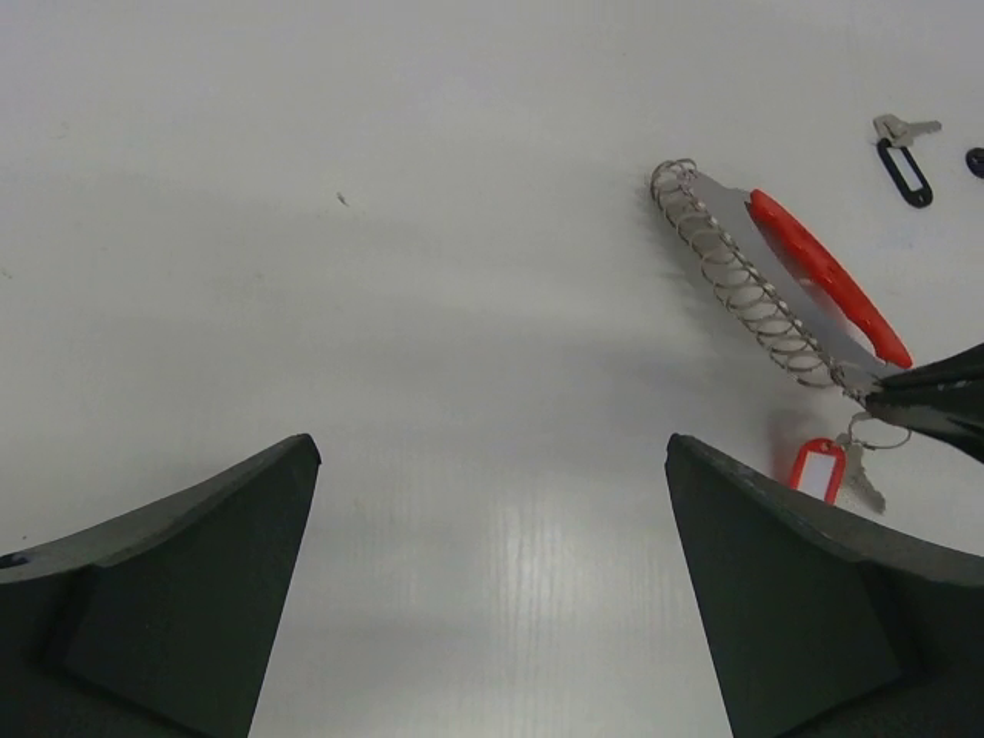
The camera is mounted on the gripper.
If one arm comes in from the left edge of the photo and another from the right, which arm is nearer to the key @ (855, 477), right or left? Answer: right
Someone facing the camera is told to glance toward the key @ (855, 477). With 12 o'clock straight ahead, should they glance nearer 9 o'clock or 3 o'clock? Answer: 9 o'clock
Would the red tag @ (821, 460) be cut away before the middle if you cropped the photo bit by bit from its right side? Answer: yes
